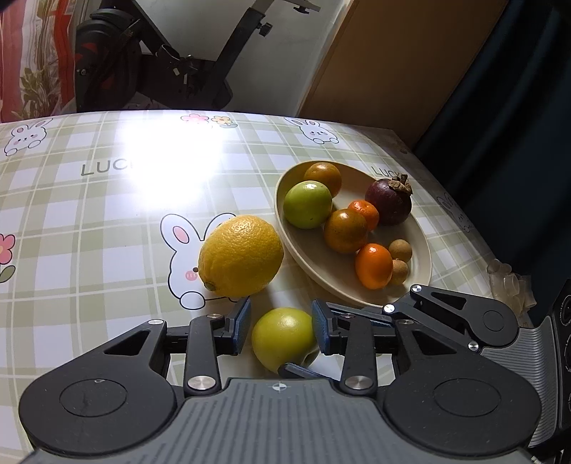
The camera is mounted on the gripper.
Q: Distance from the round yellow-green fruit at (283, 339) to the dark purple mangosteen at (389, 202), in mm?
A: 206 mm
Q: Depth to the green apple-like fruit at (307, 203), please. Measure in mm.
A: 238 mm
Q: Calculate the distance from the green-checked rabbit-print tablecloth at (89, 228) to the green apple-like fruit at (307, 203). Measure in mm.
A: 197 mm
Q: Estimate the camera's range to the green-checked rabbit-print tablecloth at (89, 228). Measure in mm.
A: 188 mm
